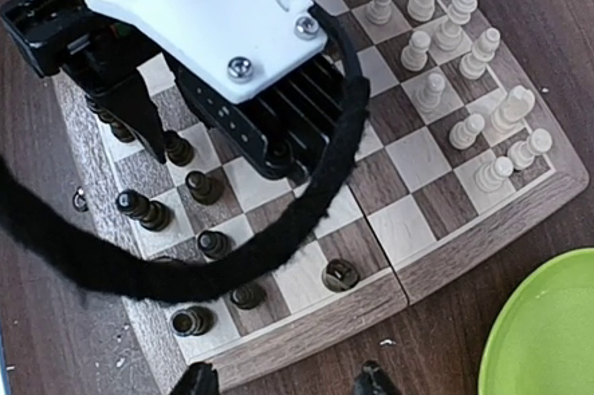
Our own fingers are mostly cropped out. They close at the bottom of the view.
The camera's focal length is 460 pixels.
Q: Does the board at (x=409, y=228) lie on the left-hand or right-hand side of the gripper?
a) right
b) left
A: a
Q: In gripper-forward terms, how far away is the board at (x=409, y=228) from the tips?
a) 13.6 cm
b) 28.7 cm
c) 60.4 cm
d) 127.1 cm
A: a
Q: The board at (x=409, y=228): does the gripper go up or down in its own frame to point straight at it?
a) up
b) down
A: b
